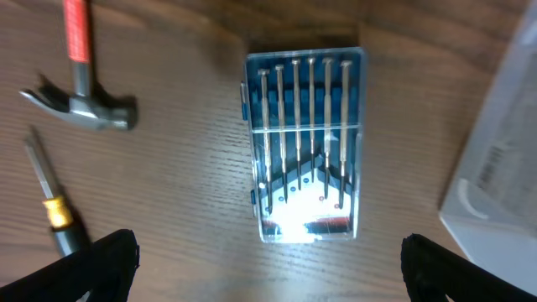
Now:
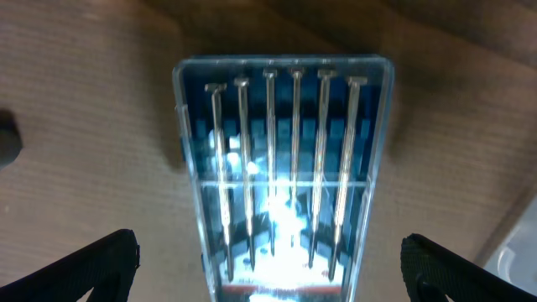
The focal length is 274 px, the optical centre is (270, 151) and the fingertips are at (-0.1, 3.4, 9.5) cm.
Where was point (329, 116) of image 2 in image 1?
[331, 86]
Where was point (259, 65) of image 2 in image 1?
[289, 56]
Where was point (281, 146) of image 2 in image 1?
[303, 107]
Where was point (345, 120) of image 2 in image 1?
[341, 88]
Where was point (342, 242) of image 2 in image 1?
[346, 175]
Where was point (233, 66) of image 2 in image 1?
[274, 57]
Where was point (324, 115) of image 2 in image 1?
[328, 86]
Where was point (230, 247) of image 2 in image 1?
[270, 184]
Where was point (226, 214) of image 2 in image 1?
[268, 156]
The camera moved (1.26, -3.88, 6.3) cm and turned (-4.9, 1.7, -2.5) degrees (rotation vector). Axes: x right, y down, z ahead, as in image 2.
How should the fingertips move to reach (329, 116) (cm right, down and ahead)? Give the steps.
In image 1: (331, 86)
Lens distortion: small
Corrected for the turn = (331, 86) rotated by (4.9, -1.7, 2.5) degrees = (327, 64)
Disparity in y = 64 − 116 = -52 px
Pixels from centre = 64 − 151 = -87 px
Depth = (focal length × move down − pixels from centre × move ahead) ÷ disparity = (274 × (-3.88) − (-87) × 6.3) ÷ (-52) = (-1063.12 − (-548.1)) ÷ (-52) = -515.02 ÷ (-52) = 9.9 cm
Right of the camera = (x − centre x) × depth ÷ focal length = (329 − 270) × 9.9 ÷ 274 = 2.1 cm
Down from the camera = (y − centre y) × depth ÷ focal length = (116 − 151) × 9.9 ÷ 274 = -1.3 cm
From the fingertips = (right, down, depth) − fingertips = (2.1, -1.3, 9.9) − (-0.1, 3.4, 9.5) = (2.2, -4.7, 0.4) cm
Between the fingers? no
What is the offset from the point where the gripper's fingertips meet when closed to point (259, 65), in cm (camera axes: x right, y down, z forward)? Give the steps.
In image 1: (289, 56)
Lens distortion: small
Corrected for the turn = (289, 56) rotated by (4.9, -1.7, 2.5) degrees = (286, 30)
Disparity in y = 30 − 65 = -35 px
Pixels from centre = 30 − 151 = -121 px
Depth = (focal length × move down − pixels from centre × move ahead) ÷ disparity = (274 × (-3.88) − (-121) × 6.3) ÷ (-35) = (-1063.12 − (-762.3)) ÷ (-35) = -300.82 ÷ (-35) = 8.6 cm
Right of the camera = (x − centre x) × depth ÷ focal length = (259 − 270) × 8.6 ÷ 274 = -0.3 cm
Down from the camera = (y − centre y) × depth ÷ focal length = (65 − 151) × 8.6 ÷ 274 = -2.7 cm
From the fingertips = (right, down, depth) − fingertips = (-0.3, -2.7, 8.6) − (-0.1, 3.4, 9.5) = (-0.2, -6.1, -0.9) cm
Between the fingers? no
